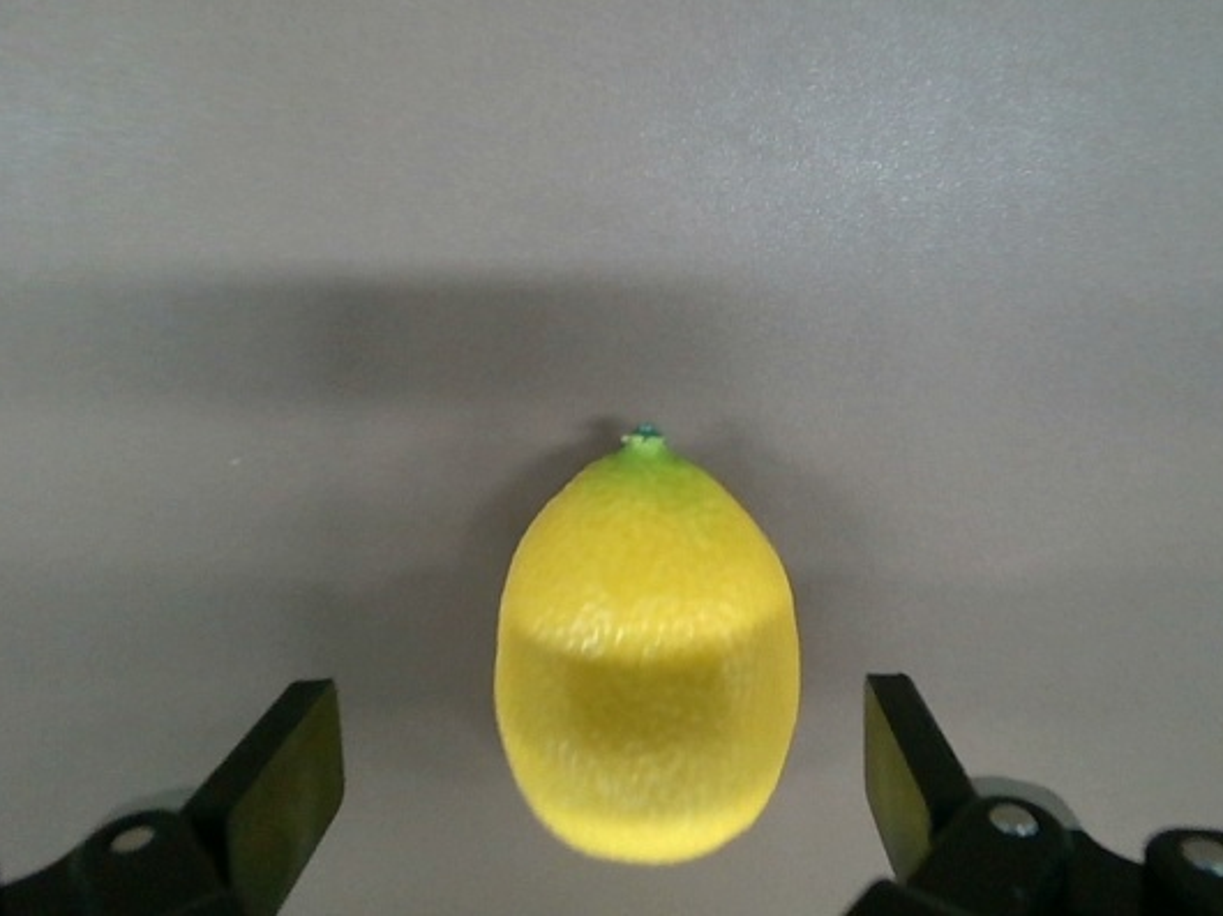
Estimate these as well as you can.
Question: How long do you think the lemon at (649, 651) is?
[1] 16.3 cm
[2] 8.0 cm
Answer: 2

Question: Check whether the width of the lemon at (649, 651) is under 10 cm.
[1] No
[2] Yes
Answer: 2

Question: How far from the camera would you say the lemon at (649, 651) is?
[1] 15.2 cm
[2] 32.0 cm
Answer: 1

